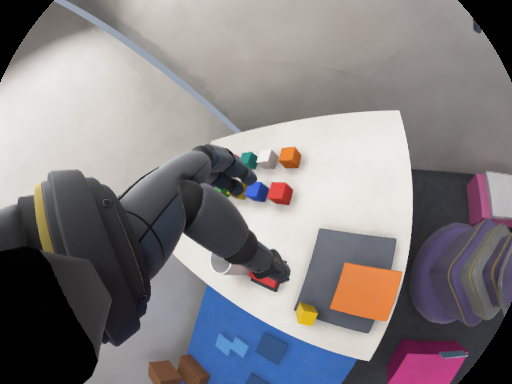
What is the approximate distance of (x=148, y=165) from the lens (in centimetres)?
67.7

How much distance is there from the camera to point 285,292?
335 millimetres

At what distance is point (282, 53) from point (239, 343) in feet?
4.284

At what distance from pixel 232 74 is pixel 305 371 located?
1383mm

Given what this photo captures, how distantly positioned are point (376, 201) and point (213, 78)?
93.0cm

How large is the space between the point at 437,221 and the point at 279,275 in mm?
1240

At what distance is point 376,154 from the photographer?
12.95 inches

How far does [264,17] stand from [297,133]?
48.4 cm

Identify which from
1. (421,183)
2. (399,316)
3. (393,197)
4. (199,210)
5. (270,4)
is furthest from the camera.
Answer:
(421,183)

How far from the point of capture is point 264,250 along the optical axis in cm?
9.8

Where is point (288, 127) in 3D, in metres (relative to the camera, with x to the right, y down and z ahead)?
(0.114, -0.226, 0.552)

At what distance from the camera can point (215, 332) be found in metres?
0.669

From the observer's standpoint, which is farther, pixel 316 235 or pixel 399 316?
pixel 399 316

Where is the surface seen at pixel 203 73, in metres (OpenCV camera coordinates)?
(-0.287, -0.647, 0.727)

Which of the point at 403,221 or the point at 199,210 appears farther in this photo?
the point at 403,221

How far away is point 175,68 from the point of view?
0.705m

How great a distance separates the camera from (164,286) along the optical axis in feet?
2.413

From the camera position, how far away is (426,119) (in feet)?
1.507

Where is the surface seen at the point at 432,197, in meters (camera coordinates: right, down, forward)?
(1.167, 0.036, 0.667)

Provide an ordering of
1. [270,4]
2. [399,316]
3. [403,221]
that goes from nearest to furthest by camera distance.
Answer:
[403,221] < [270,4] < [399,316]

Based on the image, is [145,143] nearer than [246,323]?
No

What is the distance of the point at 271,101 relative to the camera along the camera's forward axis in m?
0.827

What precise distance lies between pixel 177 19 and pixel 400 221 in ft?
3.450
